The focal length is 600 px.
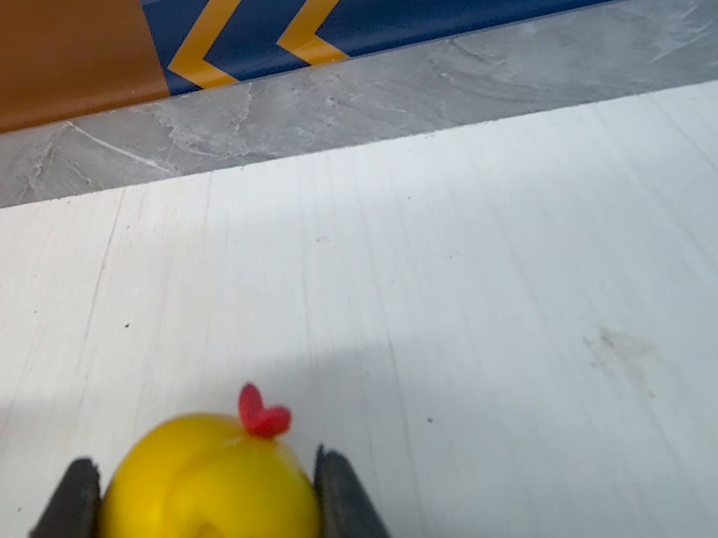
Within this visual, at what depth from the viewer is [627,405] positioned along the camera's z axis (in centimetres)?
15.3

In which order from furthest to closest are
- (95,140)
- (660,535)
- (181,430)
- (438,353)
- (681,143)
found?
(95,140) → (681,143) → (438,353) → (660,535) → (181,430)

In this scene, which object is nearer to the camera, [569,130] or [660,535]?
[660,535]

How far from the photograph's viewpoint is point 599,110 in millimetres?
219

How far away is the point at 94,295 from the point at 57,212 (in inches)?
2.01

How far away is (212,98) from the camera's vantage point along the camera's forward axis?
1.236ft

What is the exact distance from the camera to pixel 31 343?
0.17m

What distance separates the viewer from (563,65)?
35.3cm

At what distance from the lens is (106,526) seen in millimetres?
84

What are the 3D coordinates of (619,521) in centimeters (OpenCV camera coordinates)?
(4.5, 4.2, 13.9)

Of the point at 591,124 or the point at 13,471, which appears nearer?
the point at 13,471

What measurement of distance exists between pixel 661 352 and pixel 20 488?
15.4cm

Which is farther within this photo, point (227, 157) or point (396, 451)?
point (227, 157)

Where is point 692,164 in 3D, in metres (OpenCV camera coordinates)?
(0.091, -0.031, 0.198)

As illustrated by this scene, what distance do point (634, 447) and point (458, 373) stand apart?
0.114 ft

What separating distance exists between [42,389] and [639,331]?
0.503 ft

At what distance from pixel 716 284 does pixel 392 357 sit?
7.8cm

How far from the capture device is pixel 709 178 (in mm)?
194

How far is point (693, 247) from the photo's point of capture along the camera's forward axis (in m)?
0.18

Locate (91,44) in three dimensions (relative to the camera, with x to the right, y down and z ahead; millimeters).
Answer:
(-194, -152, 386)

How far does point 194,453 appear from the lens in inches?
3.40

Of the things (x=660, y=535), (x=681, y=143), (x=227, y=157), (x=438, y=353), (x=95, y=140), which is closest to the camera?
(x=660, y=535)

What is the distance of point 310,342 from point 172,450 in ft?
0.27
